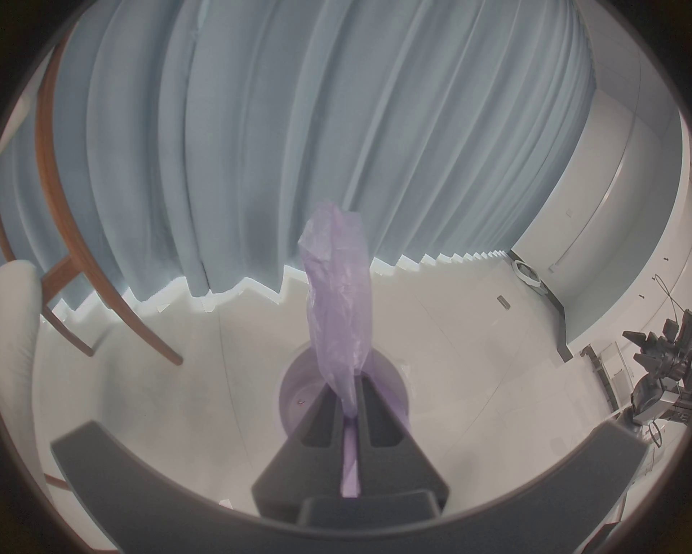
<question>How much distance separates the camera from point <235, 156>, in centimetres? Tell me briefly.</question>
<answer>It's roughly 32.2 cm from the lens.</answer>
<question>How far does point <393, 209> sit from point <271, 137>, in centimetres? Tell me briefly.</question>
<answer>Approximately 43.2 cm.</answer>
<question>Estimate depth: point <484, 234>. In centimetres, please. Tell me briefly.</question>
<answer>Roughly 118.8 cm.</answer>
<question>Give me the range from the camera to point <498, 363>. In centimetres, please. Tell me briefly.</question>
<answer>Approximately 68.1 cm.</answer>
